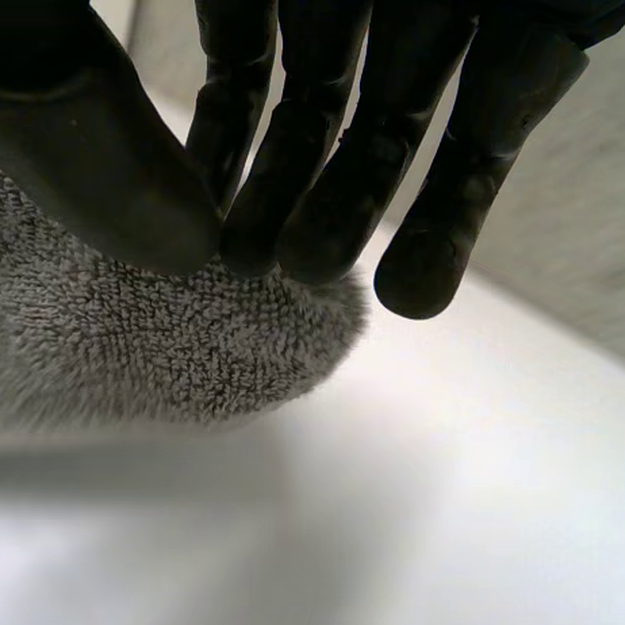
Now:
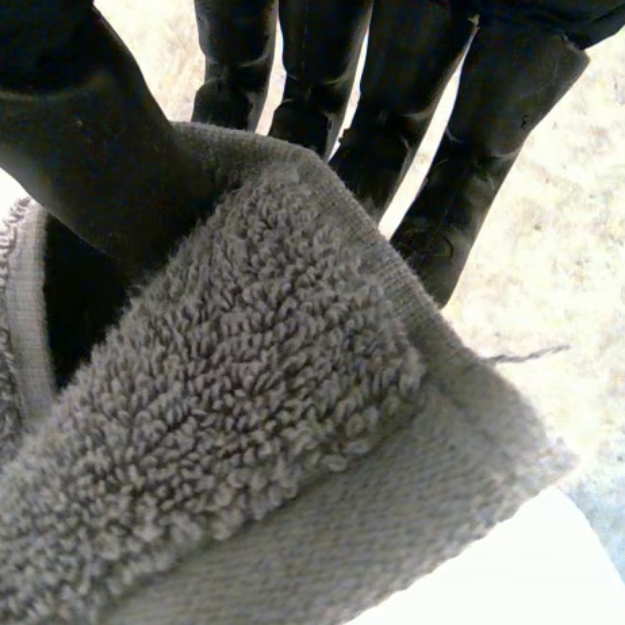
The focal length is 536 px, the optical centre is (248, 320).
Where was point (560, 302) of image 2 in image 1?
out of view
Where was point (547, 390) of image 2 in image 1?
out of view
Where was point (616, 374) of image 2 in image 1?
out of view
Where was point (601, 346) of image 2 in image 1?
out of view
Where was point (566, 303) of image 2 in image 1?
out of view
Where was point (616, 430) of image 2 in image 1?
out of view
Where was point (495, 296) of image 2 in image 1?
out of view
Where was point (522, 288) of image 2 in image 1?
out of view
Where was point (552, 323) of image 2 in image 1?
out of view
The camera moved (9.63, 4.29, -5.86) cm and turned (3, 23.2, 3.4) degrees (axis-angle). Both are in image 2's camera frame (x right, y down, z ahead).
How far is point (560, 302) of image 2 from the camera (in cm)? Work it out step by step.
Same point in image 1: out of view, so can't triangulate
Depth by eye ≈ 58.8 cm
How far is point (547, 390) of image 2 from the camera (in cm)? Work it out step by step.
Same point in image 1: out of view, so can't triangulate
Depth by eye ≈ 61.0 cm
